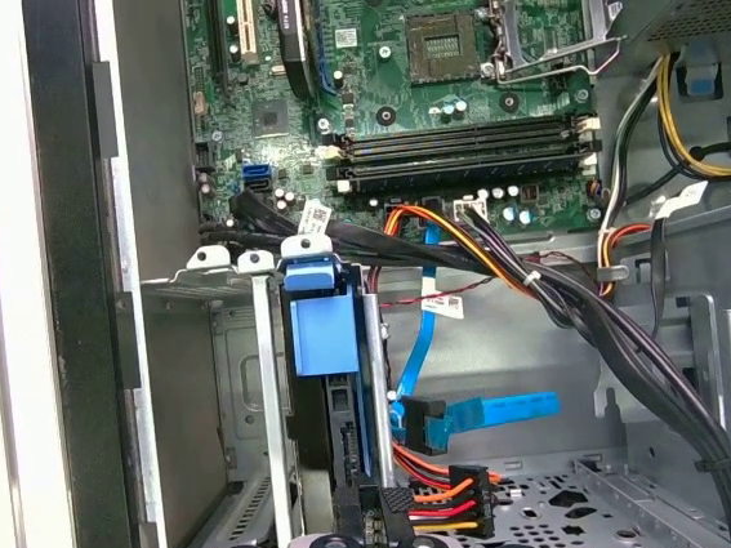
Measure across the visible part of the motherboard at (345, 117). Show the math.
Real size ~ 23.9 cm
Edge pixels: (192, 117), (593, 117)
Size in the image = 593 - 192 = 401 px
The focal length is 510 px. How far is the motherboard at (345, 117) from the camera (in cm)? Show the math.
Depth = focal length * real size / size in the image = 510 * 23.9 / 401 = 30.4 cm
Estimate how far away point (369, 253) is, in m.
0.25
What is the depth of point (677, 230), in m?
0.23
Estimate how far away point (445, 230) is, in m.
0.27
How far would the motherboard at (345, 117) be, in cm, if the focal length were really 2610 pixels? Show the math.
Depth = focal length * real size / size in the image = 2610 * 23.9 / 401 = 155.6 cm
